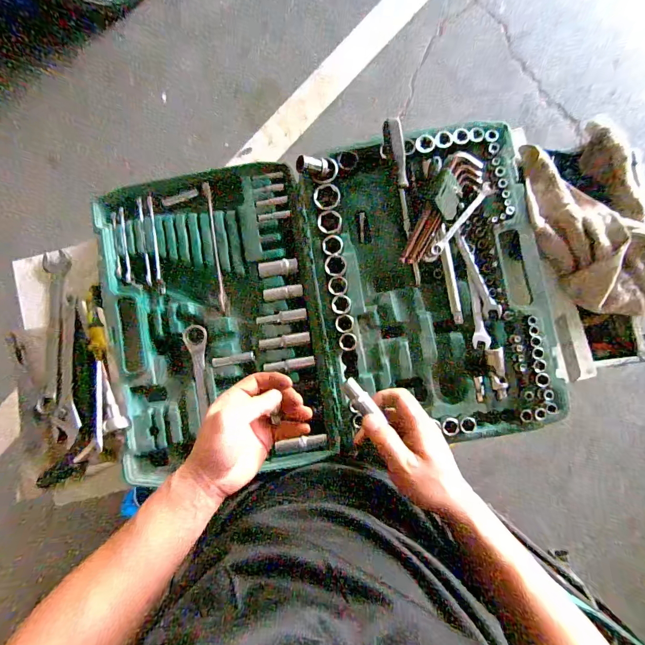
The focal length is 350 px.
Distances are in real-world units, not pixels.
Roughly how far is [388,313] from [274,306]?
0.548 ft

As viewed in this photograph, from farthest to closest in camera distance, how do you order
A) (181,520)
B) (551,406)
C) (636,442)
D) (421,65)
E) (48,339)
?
1. (421,65)
2. (636,442)
3. (48,339)
4. (551,406)
5. (181,520)

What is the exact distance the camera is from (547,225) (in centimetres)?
48.3

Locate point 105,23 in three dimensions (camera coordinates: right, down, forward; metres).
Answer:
(-0.772, -1.066, 1.237)

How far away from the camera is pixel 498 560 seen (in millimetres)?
313

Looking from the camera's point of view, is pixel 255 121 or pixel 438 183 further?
pixel 255 121

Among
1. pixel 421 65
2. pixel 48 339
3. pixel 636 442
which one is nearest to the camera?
pixel 48 339

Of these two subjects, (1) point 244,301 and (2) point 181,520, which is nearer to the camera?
(2) point 181,520

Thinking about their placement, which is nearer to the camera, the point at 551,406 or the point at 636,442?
the point at 551,406

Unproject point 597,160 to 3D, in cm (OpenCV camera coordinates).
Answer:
(41.5, -24.4, 52.3)

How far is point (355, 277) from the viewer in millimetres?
506

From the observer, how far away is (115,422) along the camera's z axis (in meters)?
0.466

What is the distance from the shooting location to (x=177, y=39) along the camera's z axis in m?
1.301

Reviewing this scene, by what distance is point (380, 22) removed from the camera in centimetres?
133.4

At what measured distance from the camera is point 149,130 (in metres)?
1.315

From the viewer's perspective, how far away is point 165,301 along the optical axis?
20.41 inches

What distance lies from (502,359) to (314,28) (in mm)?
1473

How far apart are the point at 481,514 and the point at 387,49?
1.574 metres

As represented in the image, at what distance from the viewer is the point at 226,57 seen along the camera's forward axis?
134.7 centimetres

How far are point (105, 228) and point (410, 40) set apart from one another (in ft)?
4.517

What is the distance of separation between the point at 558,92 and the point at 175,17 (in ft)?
4.846

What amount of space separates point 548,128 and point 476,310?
3.789ft

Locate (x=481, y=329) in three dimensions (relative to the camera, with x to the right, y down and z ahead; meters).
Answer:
(0.221, 0.010, 0.482)
